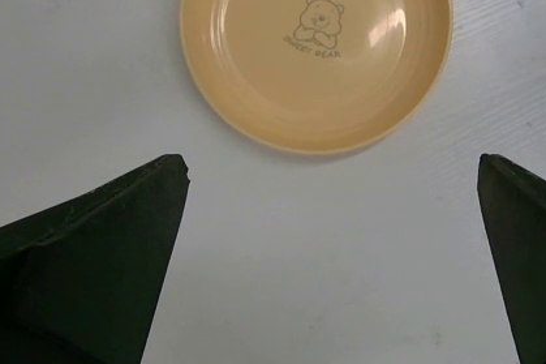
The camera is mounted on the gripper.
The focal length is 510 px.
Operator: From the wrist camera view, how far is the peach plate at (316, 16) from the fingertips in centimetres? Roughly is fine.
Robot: 26 centimetres
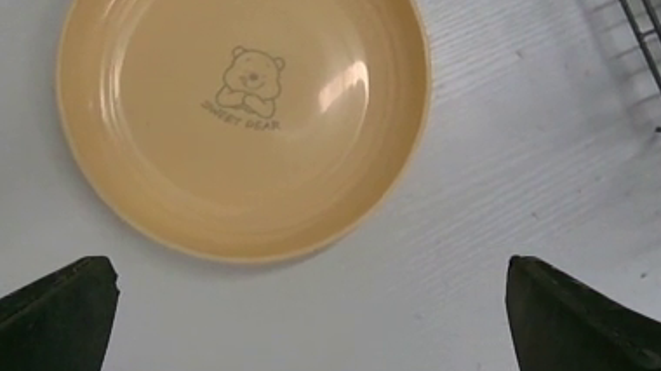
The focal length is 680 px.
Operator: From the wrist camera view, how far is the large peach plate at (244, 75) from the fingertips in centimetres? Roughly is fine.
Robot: 25 centimetres
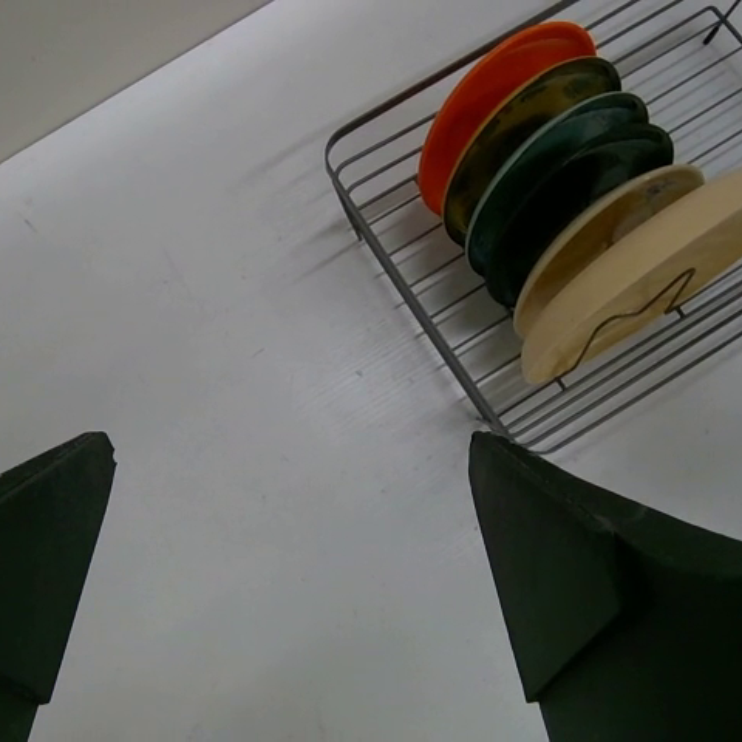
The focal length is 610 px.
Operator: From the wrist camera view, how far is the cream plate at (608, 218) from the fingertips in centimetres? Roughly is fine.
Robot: 30 centimetres
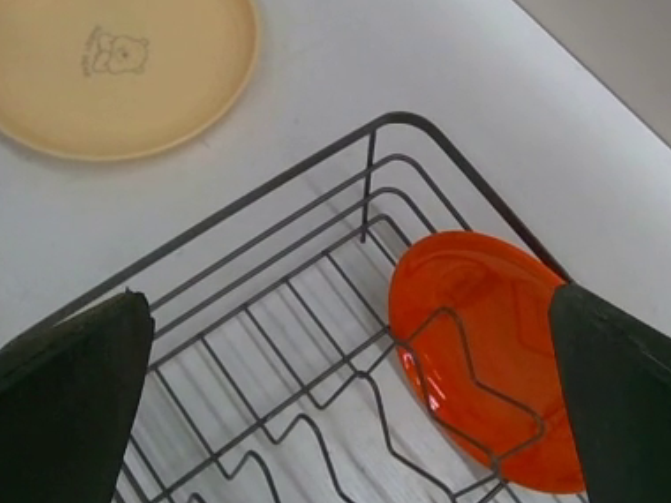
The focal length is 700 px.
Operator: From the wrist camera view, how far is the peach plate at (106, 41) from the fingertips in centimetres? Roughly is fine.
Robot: 42 centimetres
